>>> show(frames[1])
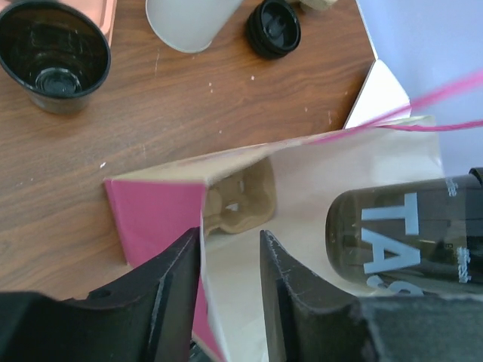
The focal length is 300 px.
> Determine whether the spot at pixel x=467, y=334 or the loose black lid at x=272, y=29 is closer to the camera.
The spot at pixel x=467, y=334.
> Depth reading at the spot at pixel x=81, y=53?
Around 307 millimetres.
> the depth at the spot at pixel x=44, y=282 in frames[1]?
Around 317 millimetres.
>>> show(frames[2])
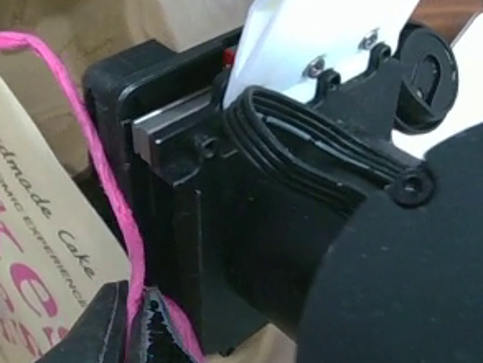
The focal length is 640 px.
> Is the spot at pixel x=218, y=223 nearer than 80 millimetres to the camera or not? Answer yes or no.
No.
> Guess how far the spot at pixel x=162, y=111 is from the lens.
Around 149 millimetres.
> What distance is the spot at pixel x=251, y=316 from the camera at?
Around 191 millimetres.
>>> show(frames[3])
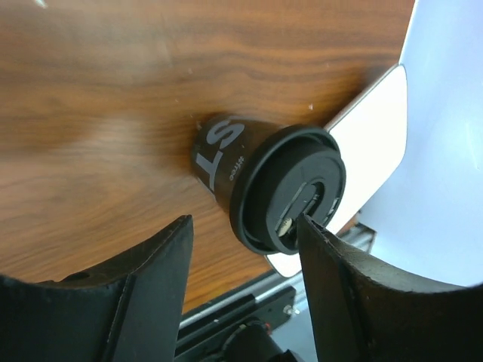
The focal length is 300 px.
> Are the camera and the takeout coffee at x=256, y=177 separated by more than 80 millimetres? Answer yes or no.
Yes.
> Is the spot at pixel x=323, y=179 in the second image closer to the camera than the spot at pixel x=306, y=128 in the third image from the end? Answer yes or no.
Yes.
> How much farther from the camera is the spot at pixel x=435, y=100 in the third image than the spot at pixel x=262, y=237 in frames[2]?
244 millimetres.
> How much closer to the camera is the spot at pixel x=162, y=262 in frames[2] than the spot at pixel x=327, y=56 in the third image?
116 millimetres.
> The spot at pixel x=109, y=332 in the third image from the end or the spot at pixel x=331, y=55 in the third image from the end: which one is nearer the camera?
The spot at pixel x=109, y=332 in the third image from the end.
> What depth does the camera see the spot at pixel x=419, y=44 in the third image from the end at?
Around 666 millimetres.
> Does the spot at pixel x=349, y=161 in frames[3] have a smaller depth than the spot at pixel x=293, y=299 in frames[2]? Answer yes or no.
No.
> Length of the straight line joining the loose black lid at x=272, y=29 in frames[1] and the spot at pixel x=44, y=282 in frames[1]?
Around 479 millimetres.
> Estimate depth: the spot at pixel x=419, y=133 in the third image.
Around 432 millimetres.
